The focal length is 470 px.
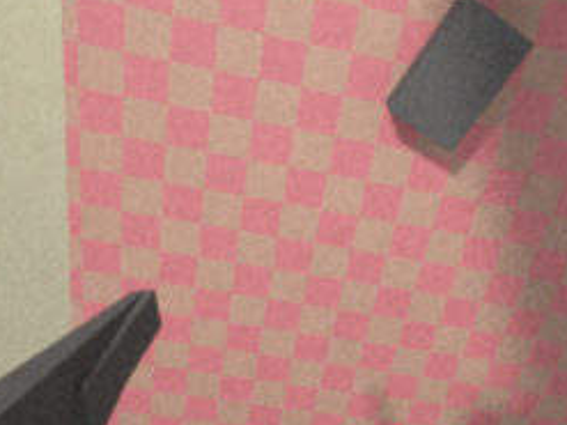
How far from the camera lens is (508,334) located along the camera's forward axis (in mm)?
316

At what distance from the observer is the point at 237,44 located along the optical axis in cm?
25.6

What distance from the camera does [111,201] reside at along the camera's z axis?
305mm

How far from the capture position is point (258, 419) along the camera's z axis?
0.372m

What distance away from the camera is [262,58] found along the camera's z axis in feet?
0.843

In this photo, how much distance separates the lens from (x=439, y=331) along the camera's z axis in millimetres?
321
